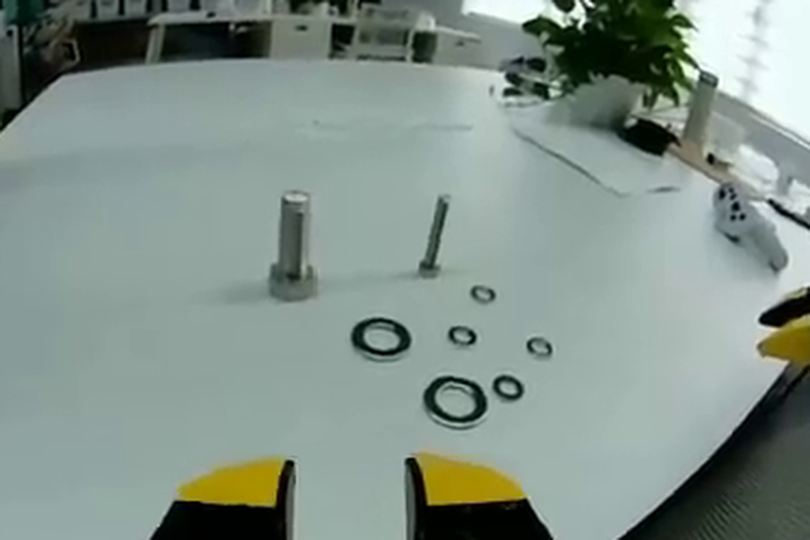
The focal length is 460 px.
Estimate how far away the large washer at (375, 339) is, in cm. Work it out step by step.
Actual span ≈ 3.7 cm
Opposite edges: (351, 339), (411, 339)
Apparent span = 411 - 351 = 60 px
Distance from the camera = focal length · actual span / apparent span = 460 · 3.7 / 60 = 28.4 cm
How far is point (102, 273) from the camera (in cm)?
30.1
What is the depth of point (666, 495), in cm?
17.4
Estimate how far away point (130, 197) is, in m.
0.399
